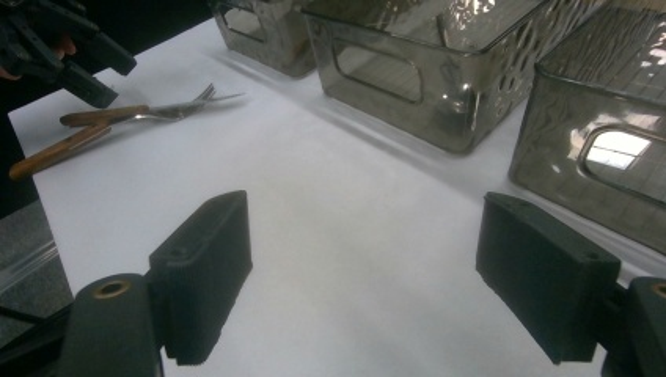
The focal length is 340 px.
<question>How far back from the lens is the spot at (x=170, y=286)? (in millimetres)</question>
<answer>64 mm</answer>
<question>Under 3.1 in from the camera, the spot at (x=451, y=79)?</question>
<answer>no</answer>
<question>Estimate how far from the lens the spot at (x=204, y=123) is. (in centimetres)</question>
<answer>32.1 cm</answer>
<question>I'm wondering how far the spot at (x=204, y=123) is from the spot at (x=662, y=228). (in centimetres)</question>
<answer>32.8 cm</answer>
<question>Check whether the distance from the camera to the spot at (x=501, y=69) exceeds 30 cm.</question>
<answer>no</answer>
